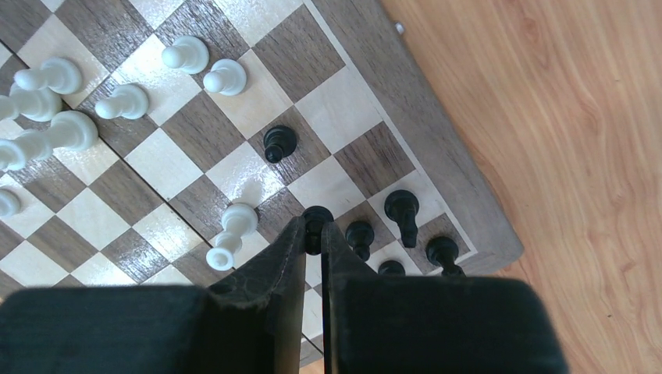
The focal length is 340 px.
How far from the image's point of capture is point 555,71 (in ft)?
0.56

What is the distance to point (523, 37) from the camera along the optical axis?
16.4 cm

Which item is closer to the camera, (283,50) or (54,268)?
(283,50)

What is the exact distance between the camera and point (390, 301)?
0.107ft

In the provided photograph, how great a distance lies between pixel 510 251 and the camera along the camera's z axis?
0.19 metres

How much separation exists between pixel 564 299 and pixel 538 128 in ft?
0.44

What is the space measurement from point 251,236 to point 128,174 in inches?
2.83

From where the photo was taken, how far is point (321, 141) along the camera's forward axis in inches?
6.45

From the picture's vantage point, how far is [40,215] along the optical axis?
0.19m

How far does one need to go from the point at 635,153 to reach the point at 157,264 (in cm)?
28.3

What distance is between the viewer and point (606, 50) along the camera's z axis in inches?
6.52

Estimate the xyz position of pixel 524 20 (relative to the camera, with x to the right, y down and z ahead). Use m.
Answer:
(0.096, -0.080, 0.161)

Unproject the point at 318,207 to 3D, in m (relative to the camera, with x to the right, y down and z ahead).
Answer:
(-0.004, 0.012, 0.171)

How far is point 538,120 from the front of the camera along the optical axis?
0.18 m

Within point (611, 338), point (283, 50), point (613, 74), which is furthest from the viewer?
point (611, 338)

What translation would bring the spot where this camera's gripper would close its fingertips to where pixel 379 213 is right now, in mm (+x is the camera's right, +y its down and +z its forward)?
(33, -3, 31)

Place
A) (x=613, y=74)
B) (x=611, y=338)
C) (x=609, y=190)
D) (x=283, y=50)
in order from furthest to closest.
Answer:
(x=611, y=338) > (x=609, y=190) > (x=613, y=74) > (x=283, y=50)

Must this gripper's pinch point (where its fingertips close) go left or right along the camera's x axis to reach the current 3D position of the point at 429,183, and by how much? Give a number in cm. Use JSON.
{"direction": "right", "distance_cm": 5.8}

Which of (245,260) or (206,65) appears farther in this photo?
(245,260)

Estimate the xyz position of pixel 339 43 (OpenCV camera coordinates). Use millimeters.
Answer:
(5, -62, 145)

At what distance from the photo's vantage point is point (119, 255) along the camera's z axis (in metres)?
0.20

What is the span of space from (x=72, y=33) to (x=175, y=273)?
0.13 metres

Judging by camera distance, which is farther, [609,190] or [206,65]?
[609,190]

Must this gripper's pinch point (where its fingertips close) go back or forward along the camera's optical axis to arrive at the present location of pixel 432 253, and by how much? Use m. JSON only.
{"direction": "forward", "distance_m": 0.032}

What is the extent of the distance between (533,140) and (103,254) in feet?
0.84

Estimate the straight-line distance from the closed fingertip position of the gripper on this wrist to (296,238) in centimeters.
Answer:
3.6

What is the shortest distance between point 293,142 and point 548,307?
21.8 centimetres
